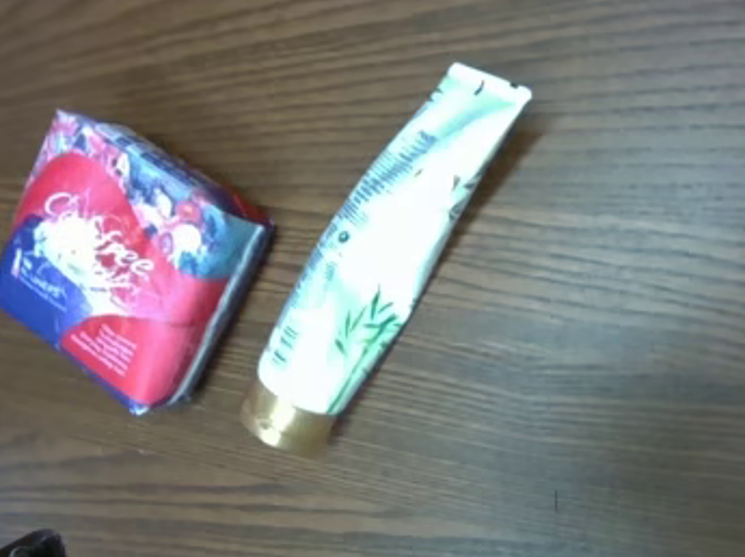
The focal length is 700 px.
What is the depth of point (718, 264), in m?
0.326
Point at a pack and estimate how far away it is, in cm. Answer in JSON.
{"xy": [128, 253], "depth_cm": 35.7}
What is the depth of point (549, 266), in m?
0.351
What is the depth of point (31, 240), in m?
0.377
